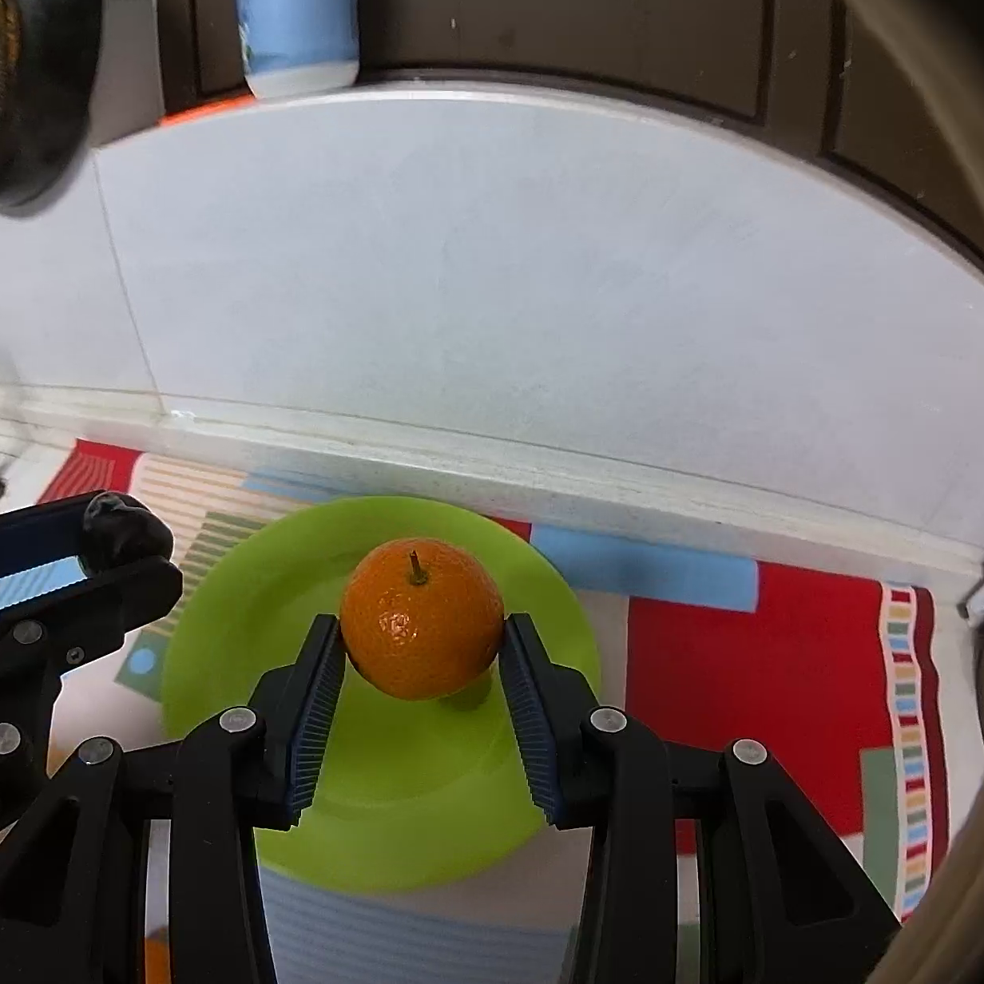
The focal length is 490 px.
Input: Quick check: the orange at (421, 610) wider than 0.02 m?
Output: Yes.
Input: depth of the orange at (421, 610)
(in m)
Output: 0.104 m from the camera.
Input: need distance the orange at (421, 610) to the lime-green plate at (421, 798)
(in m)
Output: Looks like 0.142 m.
